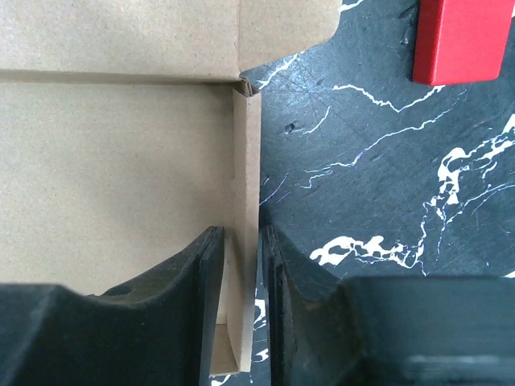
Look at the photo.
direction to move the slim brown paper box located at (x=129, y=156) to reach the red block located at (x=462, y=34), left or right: right
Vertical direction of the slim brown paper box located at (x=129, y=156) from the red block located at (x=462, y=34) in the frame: down
